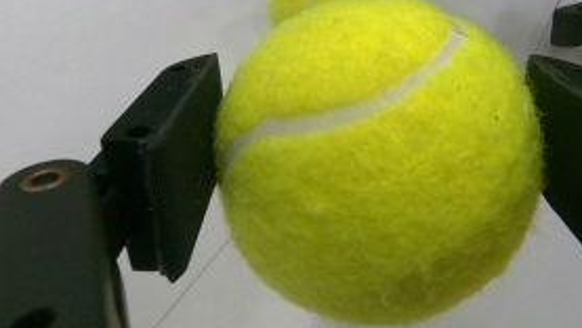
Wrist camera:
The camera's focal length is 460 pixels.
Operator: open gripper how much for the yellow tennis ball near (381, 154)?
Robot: 6 centimetres
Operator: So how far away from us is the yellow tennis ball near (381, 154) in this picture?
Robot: 7 centimetres
